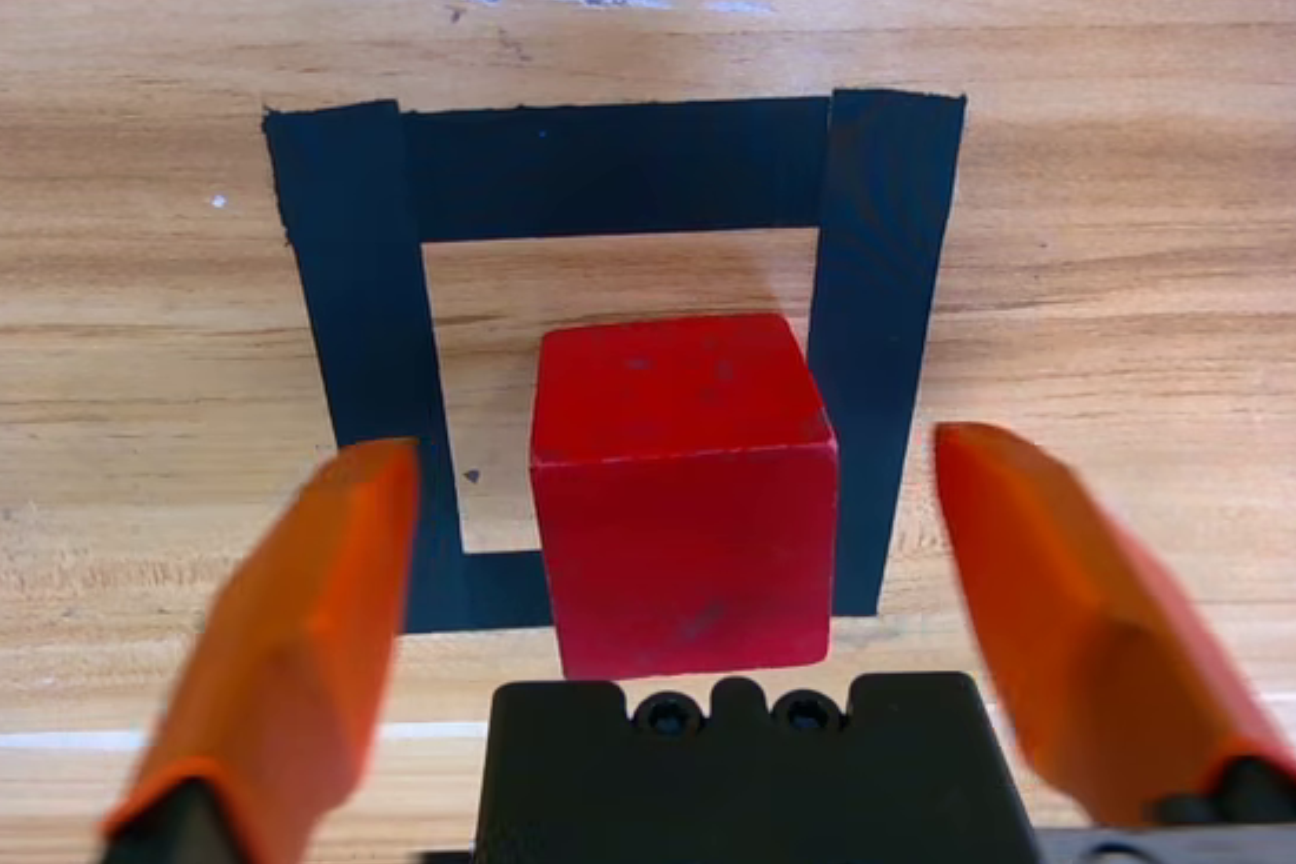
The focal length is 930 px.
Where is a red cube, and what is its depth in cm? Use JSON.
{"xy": [684, 460], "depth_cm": 11.3}
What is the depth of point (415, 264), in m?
0.147
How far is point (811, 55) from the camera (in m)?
0.132
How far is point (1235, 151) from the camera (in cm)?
14.0
